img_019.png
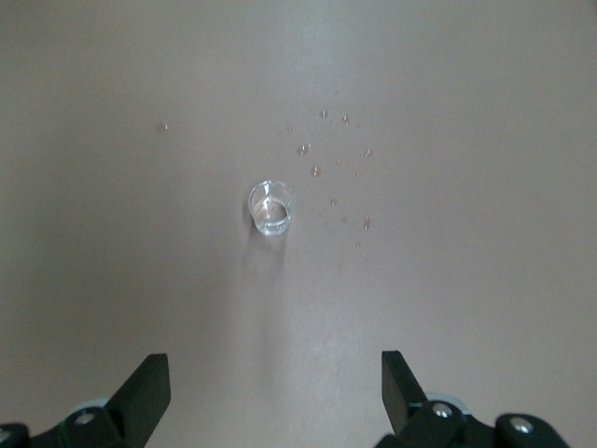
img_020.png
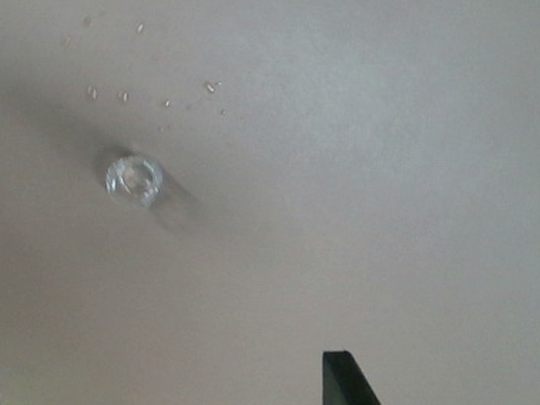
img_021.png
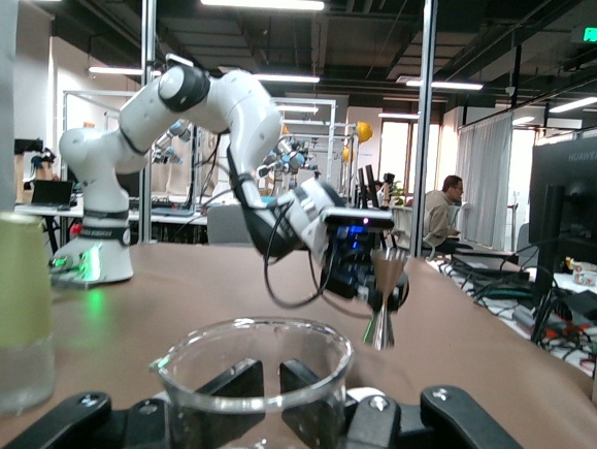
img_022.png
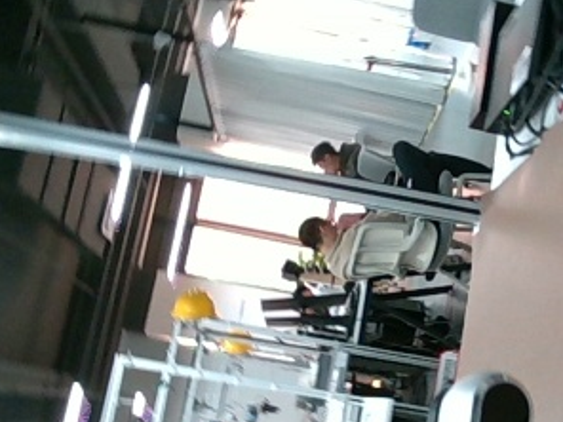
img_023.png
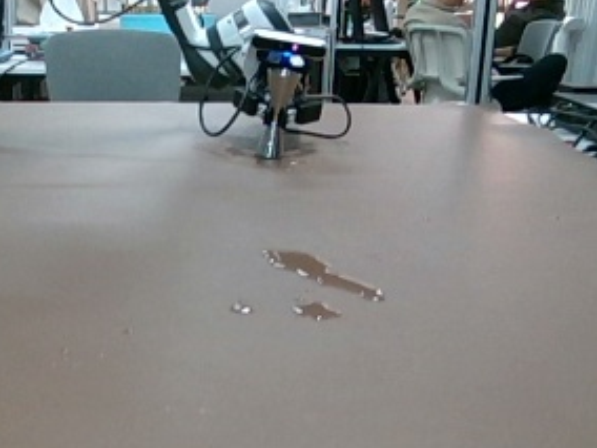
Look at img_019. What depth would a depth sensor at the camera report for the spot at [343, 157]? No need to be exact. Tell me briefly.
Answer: Approximately 47 cm.
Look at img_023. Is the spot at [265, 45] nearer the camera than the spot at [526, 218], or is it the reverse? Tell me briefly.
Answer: The spot at [526, 218], by the look of it.
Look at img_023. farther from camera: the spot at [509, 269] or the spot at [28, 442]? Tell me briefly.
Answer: The spot at [509, 269] lies farther out.
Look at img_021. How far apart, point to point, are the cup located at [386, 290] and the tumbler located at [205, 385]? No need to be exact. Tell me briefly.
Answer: They're about 45 cm apart.
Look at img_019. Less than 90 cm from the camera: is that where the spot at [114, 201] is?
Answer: Yes.
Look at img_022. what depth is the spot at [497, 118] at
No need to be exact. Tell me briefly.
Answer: Around 120 cm.
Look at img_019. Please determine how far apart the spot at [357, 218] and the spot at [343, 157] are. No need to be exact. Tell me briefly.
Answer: They're about 8 cm apart.
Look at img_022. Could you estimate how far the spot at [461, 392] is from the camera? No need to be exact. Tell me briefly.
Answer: About 27 cm from the camera.
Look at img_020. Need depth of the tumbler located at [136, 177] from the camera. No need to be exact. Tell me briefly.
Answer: Around 59 cm.
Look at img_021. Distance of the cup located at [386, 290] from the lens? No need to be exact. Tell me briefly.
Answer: It's roughly 55 cm from the lens.
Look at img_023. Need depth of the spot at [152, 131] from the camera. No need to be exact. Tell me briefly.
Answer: The spot at [152, 131] sits about 137 cm away.
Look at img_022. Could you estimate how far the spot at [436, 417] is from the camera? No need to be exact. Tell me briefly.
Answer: It's 29 cm away.
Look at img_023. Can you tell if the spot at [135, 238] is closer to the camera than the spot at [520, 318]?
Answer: No.
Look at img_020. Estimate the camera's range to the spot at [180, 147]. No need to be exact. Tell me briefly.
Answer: The spot at [180, 147] sits about 58 cm away.
